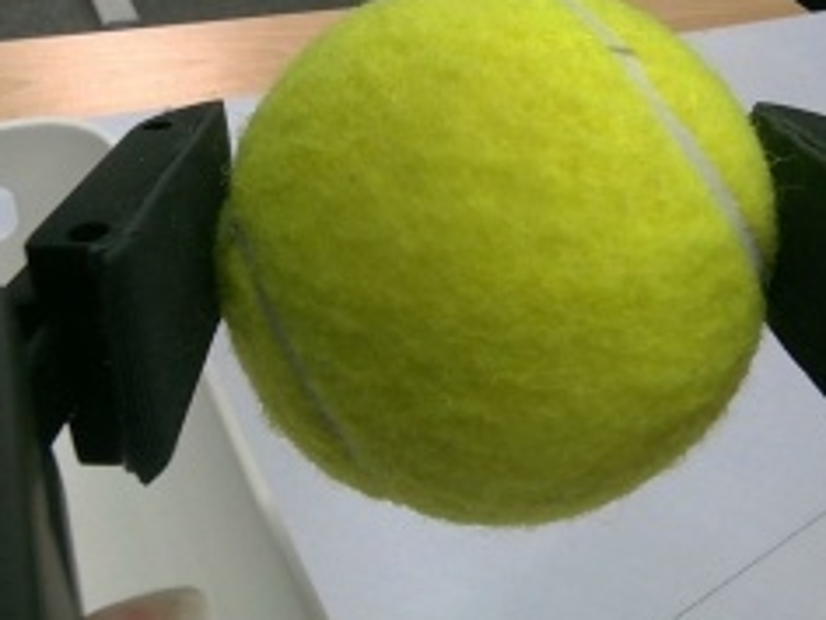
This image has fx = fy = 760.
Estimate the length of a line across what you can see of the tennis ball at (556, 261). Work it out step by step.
Physical span ≈ 6.2 cm
Edges: (233, 194), (761, 305)
Apparent span = √((761 - 233)² + (305 - 194)²) = 540 px
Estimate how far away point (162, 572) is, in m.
0.225
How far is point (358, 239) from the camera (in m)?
0.078
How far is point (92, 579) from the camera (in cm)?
22.3
